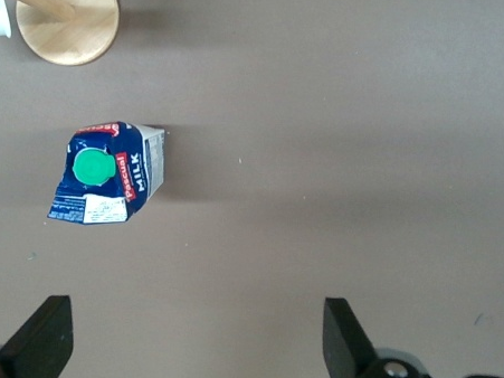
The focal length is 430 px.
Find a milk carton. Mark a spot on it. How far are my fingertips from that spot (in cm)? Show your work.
Where the fingertips would meet: pixel (197, 324), depth: about 16.4 cm
Milk carton: pixel (113, 172), depth: about 37.7 cm
Forward = object depth - fingertip depth = 37.7 - 16.4 = 21.3 cm
Right of the fingertips: about -8.7 cm
Down from the fingertips: about -5.1 cm
Straight-line distance = sqrt(forward^2 + right^2 + down^2) = sqrt(21.3^2 + (-8.7)^2 + (-5.1)^2) = 23.6 cm
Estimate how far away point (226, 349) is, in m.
0.61
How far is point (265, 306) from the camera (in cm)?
60.2
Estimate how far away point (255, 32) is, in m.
0.55
